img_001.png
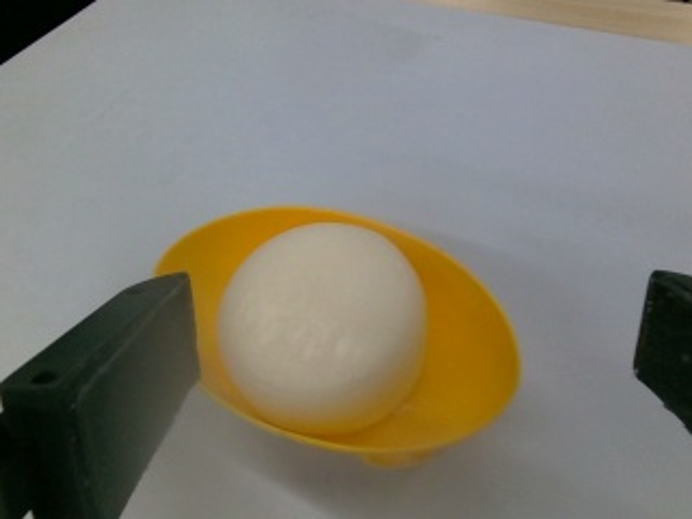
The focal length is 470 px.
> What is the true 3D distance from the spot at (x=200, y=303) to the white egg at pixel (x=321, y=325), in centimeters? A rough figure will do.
6 cm
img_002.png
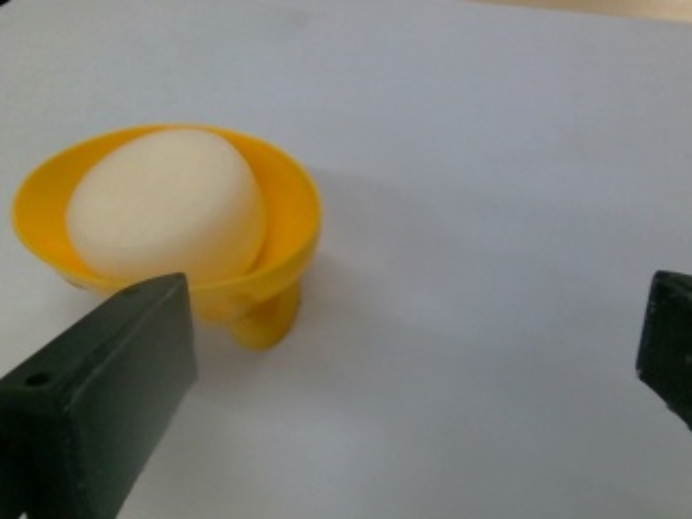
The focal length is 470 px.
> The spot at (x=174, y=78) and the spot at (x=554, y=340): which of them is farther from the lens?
The spot at (x=174, y=78)
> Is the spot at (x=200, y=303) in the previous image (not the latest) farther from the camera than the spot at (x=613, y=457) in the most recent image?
Yes
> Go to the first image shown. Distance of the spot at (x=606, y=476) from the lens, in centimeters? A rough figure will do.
15 cm
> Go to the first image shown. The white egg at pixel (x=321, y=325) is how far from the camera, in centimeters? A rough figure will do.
14 cm
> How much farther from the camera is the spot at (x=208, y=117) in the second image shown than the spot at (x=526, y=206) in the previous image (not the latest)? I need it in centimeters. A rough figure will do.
7 cm
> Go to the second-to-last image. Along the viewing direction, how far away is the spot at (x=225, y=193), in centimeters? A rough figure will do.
26 cm
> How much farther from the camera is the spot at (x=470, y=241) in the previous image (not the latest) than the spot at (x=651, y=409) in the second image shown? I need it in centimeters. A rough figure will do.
6 cm
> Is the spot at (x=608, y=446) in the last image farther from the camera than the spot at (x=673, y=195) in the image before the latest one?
No
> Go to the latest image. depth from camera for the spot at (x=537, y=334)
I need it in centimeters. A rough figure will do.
17 cm
